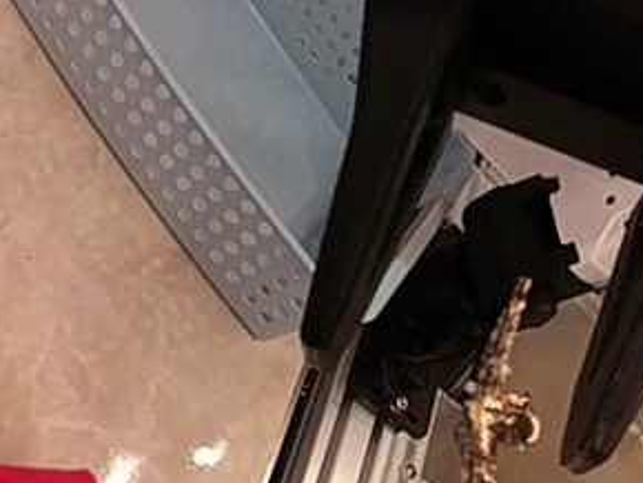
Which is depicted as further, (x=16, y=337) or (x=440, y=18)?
(x=16, y=337)

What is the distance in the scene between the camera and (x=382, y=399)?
50.7 cm

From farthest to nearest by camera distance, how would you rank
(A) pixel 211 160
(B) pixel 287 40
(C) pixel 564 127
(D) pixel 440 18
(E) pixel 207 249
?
(B) pixel 287 40, (E) pixel 207 249, (A) pixel 211 160, (C) pixel 564 127, (D) pixel 440 18

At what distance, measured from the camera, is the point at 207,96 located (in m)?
0.511

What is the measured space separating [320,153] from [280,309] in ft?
0.540

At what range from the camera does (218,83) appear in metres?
0.521

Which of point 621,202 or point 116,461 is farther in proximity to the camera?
point 621,202

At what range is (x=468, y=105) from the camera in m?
0.160

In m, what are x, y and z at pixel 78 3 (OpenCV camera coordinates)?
(-0.133, -0.122, 0.391)

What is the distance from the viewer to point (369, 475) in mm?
488

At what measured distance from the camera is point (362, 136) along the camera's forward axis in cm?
11.2

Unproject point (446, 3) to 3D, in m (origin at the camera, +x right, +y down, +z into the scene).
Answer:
(0.018, -0.035, 0.111)

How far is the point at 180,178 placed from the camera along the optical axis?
42.1cm

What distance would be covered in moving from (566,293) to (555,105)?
35.7 cm

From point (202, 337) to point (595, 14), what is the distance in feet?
1.150

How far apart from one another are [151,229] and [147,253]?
0.016 m

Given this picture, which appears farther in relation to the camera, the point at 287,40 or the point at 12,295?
the point at 287,40

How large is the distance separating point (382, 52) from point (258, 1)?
483mm

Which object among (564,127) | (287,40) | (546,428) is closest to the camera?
(564,127)

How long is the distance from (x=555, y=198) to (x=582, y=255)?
43mm

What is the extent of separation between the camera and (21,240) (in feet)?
1.262

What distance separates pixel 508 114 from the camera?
0.516ft

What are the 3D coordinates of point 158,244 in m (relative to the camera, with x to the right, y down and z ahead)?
(-0.094, 0.003, 0.445)
